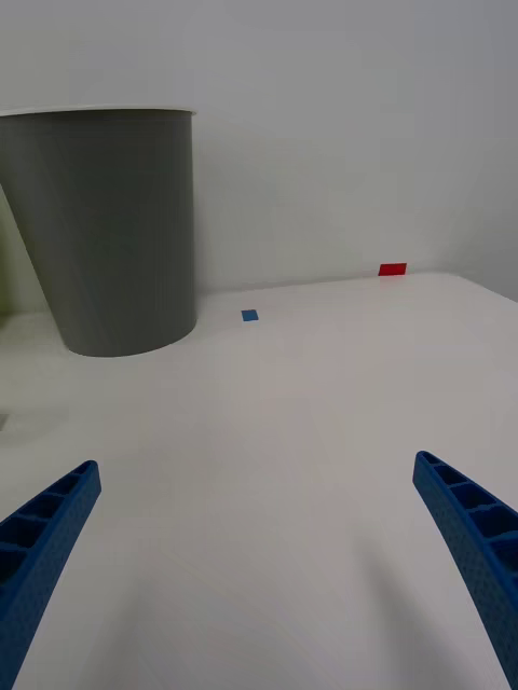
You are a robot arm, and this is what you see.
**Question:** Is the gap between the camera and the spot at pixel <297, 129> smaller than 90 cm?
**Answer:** yes

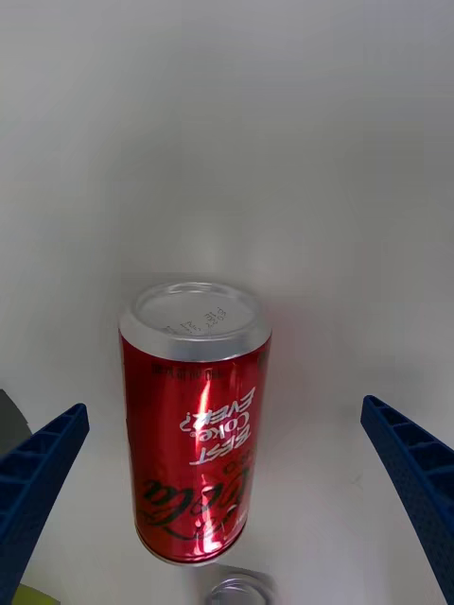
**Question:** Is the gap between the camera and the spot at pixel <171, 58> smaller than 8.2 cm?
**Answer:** no

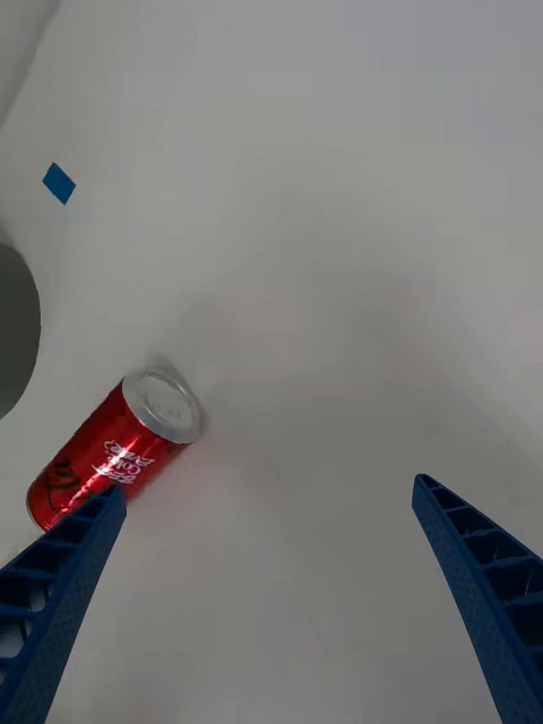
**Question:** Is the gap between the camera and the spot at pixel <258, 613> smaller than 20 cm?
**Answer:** no

